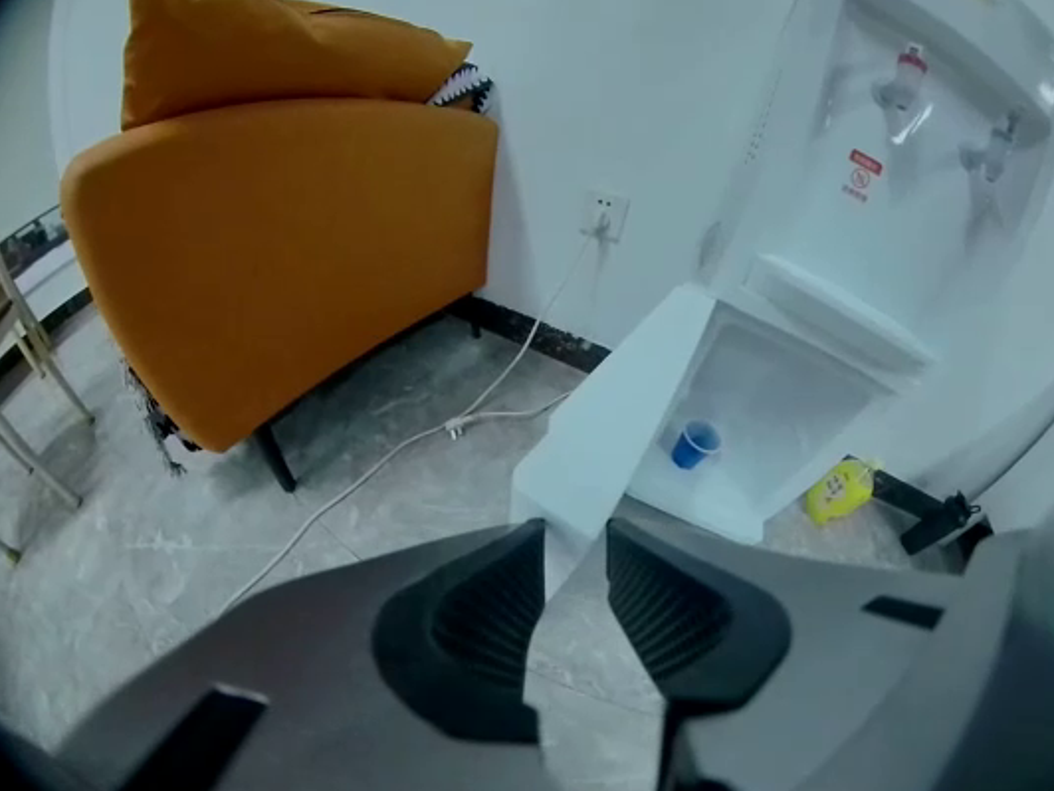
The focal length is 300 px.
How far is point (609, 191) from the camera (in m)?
0.513
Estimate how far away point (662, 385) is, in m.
0.144
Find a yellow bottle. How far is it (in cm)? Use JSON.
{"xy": [839, 490], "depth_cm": 48.2}
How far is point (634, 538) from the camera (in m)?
0.085
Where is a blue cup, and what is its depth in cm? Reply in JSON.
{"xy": [694, 445], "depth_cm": 45.0}
